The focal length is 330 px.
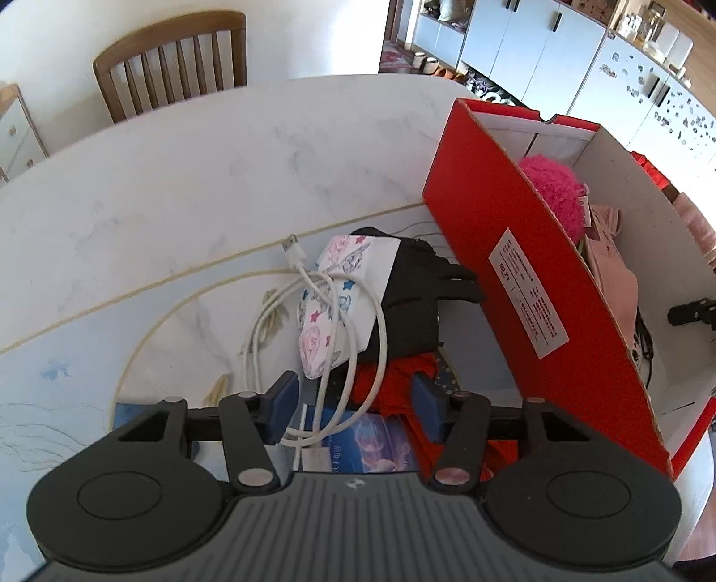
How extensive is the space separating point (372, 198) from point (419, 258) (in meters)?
0.100

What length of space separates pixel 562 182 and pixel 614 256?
119mm

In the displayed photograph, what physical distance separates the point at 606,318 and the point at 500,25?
2.438 metres

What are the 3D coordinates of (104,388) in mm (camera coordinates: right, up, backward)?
(-180, -67, -184)

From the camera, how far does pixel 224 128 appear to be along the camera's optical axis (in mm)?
333

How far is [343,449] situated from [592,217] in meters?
0.231

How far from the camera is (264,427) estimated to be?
9.1cm

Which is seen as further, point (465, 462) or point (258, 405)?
point (258, 405)

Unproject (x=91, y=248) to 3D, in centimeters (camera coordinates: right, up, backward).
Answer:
(-24.6, 4.4, -23.9)

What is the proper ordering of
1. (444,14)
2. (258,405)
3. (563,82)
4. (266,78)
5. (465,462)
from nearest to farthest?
(465,462), (258,405), (266,78), (563,82), (444,14)

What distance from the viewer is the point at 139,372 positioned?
19.5 centimetres

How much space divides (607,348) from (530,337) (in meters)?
0.066

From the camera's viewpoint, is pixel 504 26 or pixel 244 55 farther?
pixel 504 26

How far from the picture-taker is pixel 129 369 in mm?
194

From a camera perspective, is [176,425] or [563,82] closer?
[176,425]

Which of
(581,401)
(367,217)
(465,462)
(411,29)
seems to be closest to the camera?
(465,462)

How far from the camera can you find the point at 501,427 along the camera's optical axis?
0.282ft

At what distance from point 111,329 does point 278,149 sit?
0.236 m

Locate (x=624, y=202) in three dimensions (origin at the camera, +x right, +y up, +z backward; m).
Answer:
(0.284, 0.099, -0.259)

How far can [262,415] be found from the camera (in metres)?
0.093

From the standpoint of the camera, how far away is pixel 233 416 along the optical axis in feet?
0.272

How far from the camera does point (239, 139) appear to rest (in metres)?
0.324

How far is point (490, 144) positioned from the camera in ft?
0.610
